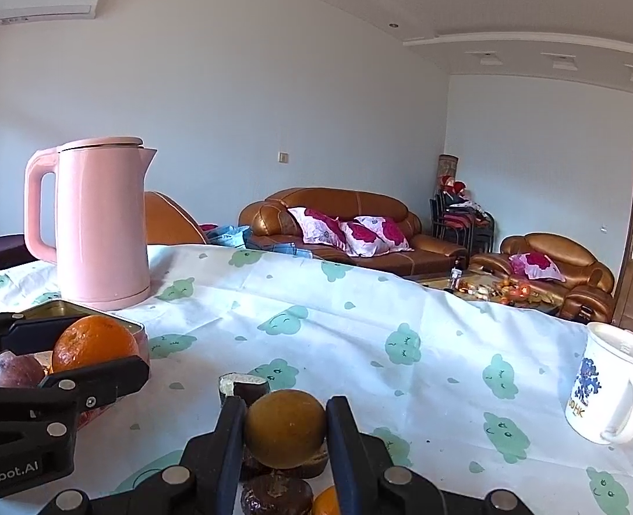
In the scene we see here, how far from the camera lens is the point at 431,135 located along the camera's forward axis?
4.343m

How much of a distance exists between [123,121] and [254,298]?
2359mm

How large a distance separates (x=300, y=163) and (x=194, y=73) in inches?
49.10

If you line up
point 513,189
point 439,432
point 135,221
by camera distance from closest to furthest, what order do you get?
point 439,432
point 135,221
point 513,189

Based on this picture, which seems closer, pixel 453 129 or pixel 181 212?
pixel 181 212

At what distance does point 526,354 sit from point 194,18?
3.024 m

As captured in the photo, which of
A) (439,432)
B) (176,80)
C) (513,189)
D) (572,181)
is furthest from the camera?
(513,189)

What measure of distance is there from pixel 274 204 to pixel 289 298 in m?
2.398

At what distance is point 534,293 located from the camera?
201.2cm

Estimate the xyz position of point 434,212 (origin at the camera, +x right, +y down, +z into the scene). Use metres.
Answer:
(1.427, -0.577, 4.182)

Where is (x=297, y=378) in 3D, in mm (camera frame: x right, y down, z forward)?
(-17, 110, 314)

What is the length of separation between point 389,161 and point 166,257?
3.702 m

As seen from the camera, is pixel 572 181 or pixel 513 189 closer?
pixel 572 181

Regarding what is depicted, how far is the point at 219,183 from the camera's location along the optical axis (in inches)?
107.85

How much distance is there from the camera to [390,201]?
367.1 centimetres

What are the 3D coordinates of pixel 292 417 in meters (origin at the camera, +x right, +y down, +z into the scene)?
(-0.007, 0.049, 0.103)

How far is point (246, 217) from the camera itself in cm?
279.3

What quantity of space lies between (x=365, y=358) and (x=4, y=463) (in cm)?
33.4

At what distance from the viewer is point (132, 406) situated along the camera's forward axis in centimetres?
23.7

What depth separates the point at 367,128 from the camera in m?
3.629

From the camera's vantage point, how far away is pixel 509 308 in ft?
1.360

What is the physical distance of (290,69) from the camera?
291.9cm
